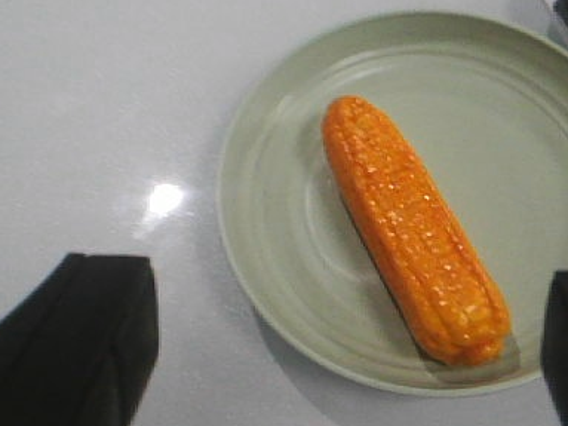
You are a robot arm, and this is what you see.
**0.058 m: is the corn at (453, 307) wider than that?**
No.

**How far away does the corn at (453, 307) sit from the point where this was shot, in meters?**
Roughly 0.281 m.

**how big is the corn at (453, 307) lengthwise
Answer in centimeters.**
Probably 13.2 cm.

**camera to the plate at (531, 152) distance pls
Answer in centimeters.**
36.2 cm.

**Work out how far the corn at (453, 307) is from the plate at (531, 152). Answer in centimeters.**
It comes to 11.1 cm.

